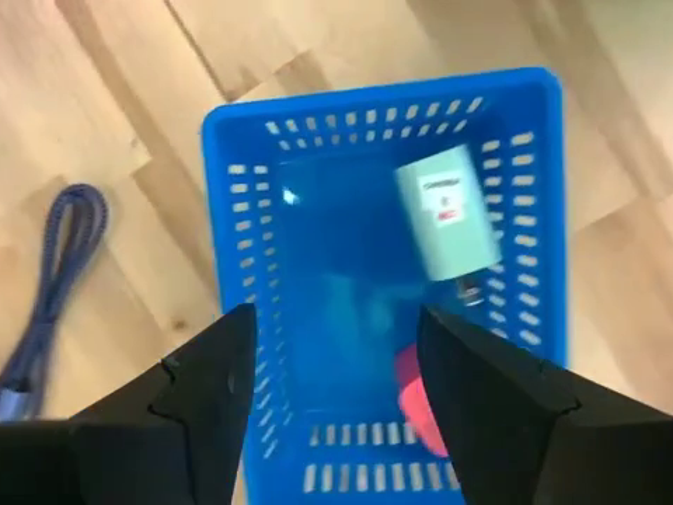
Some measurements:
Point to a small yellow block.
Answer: I can't see the small yellow block here.
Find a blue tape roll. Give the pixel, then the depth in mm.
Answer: I'd need a view that shows the blue tape roll, and this one doesn't.
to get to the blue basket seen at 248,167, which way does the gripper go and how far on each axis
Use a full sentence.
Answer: Relative to the gripper's fingertips, the blue basket seen at 248,167 is positioned 31 mm to the left, 24 mm up and 80 mm forward.
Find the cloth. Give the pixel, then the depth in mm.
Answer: I can't find the cloth in this picture.
